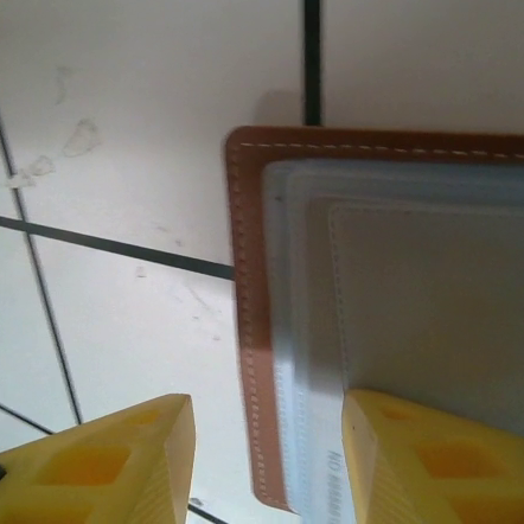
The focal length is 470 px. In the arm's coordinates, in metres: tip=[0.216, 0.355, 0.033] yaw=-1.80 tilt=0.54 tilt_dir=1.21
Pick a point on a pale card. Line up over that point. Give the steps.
Pale card: at (473, 311)
Where the gripper would land: (293, 387)
Offset right in the picture ~ 0.032 m
Offset up in the picture ~ 0.028 m
Picture right, in the arm's axes = (cos(yaw), sin(yaw)) = (cos(-1.80), sin(-1.80)) = (-0.227, -0.974)
Picture up, in the arm's axes = (-sin(yaw), cos(yaw)) = (0.974, -0.227)
Move = offset right * picture right + offset up * picture up = 0.032 * (-0.227, -0.974) + 0.028 * (0.974, -0.227) = (0.020, -0.038) m
Goal = tip + move = (0.216, 0.355) + (0.020, -0.038) = (0.236, 0.317) m
Distance to move = sqrt(0.020**2 + (-0.038)**2) = 0.043 m
Lined up already (within 0.02 m)? 0.043 >= 0.02, so no
